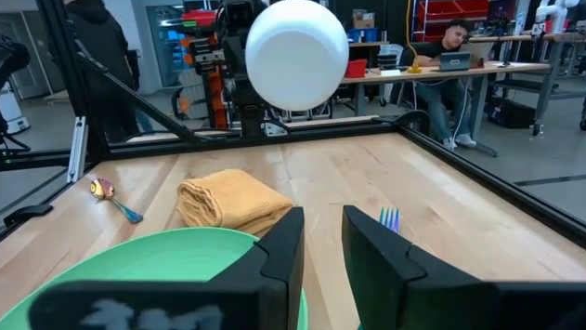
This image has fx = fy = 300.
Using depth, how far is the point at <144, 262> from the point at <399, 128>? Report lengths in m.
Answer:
0.64
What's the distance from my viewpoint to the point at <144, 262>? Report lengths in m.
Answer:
0.32
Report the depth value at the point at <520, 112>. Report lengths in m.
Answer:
3.23
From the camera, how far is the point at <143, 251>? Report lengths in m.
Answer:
0.33
